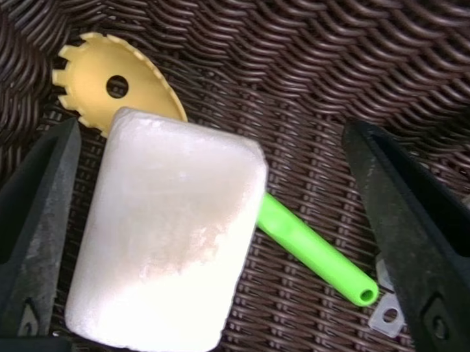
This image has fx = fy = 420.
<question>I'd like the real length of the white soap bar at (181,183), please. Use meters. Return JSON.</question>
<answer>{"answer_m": 0.084}</answer>
